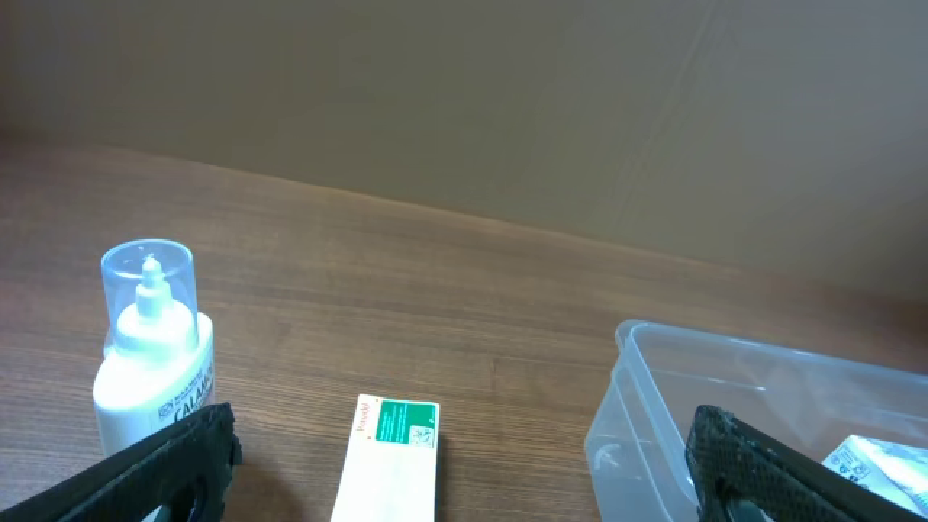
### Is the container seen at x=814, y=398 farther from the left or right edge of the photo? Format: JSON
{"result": "left"}

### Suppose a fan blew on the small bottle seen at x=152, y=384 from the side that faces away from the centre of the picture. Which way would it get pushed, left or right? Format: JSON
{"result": "right"}

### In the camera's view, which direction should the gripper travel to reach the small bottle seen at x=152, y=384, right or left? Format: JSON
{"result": "left"}

